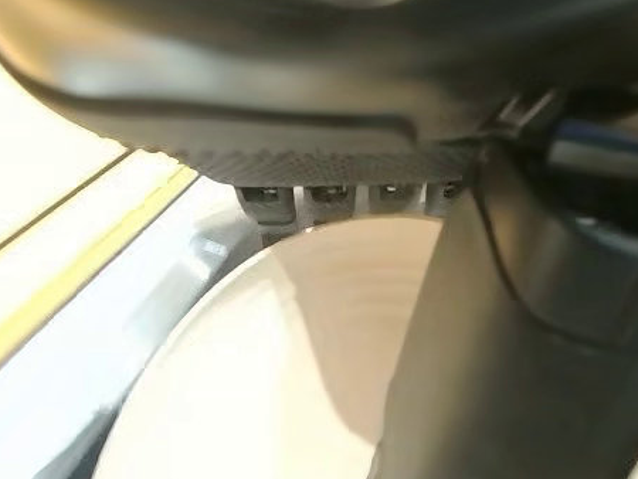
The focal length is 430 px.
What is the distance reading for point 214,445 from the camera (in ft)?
0.539

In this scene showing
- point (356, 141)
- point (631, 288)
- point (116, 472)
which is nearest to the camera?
point (631, 288)

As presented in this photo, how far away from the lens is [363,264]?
0.150 m

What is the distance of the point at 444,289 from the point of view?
0.197 ft

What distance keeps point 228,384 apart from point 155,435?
0.101 ft

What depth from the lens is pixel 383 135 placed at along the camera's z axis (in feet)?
0.212

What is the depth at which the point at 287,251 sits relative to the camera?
15.7 centimetres

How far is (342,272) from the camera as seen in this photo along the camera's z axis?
155 millimetres

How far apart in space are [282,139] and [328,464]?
132mm

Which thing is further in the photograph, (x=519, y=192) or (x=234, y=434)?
(x=234, y=434)

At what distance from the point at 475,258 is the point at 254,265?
0.403ft

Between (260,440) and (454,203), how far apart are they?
139 millimetres

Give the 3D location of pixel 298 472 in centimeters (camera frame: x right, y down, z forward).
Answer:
(-0.8, 8.9, 15.7)

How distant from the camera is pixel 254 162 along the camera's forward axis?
0.277 feet

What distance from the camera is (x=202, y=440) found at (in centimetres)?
16.4

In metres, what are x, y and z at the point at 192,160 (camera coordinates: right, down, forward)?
(-0.023, -0.014, 0.085)

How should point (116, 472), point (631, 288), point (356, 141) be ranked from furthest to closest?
1. point (116, 472)
2. point (356, 141)
3. point (631, 288)

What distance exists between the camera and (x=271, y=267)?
6.54 inches

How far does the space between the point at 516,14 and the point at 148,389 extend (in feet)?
0.553

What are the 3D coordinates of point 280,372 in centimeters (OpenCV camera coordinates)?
(-1.6, 5.4, 17.3)

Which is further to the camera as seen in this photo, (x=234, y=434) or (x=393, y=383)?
(x=234, y=434)

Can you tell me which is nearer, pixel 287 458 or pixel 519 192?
pixel 519 192
